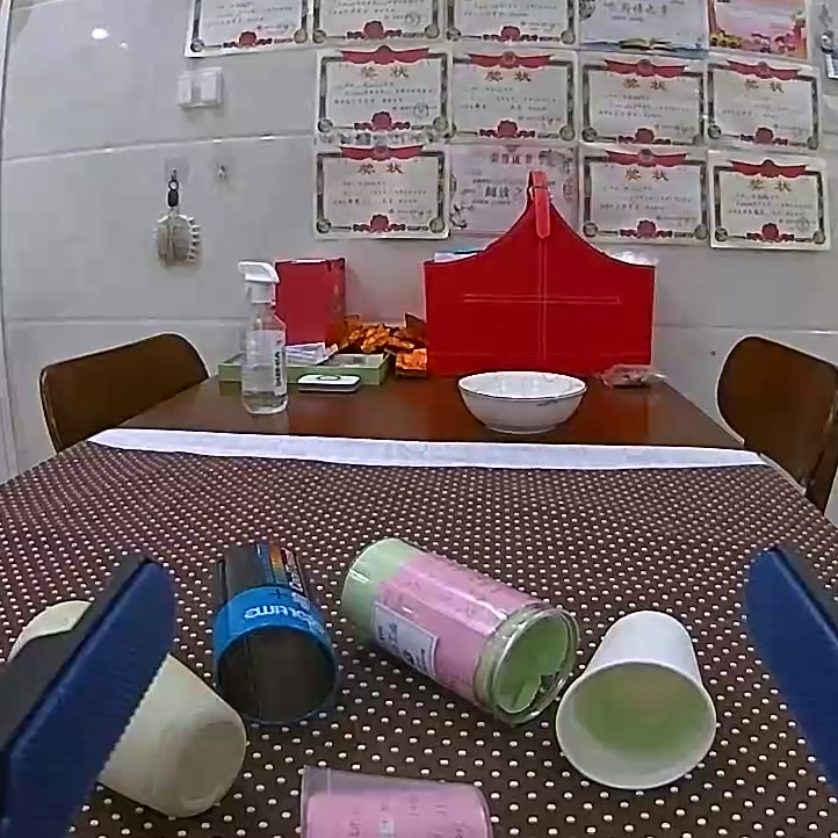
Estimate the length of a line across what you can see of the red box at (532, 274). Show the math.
True size ≈ 41.1 cm
Edges: (424, 274), (654, 274)
Size in pixels = 654 - 424 = 230 px
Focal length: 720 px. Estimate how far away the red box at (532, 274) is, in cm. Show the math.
Distance = focal length · true size / size in pixels = 720 · 41.1 / 230 = 128.7 cm
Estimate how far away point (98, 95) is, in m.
1.415
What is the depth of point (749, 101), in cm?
137.5
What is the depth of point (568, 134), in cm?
140.2
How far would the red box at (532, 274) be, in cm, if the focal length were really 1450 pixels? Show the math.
Distance = focal length · true size / size in pixels = 1450 · 41.1 / 230 = 259.1 cm
